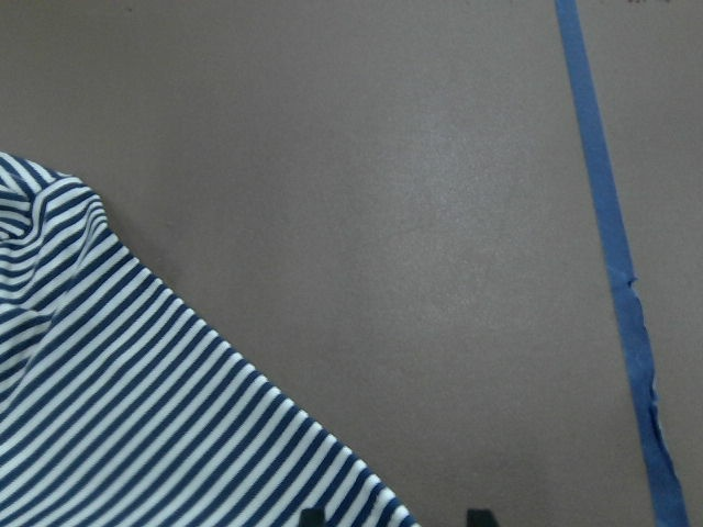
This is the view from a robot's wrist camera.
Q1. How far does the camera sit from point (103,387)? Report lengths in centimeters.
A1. 17.6 centimeters

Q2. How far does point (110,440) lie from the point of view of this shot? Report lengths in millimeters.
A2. 170 millimeters

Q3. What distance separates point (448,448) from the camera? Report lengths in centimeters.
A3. 16.9 centimeters

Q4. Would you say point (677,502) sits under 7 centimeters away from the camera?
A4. Nope

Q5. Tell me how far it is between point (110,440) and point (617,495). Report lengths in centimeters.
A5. 16.7 centimeters

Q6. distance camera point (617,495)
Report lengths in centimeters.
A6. 16.2 centimeters

